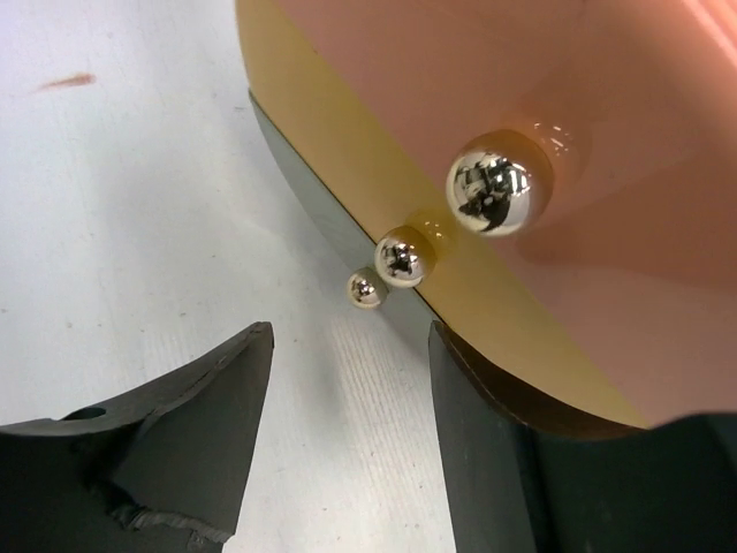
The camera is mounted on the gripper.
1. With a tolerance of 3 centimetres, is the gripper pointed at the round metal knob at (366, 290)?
no
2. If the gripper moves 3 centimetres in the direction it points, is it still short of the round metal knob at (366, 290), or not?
yes
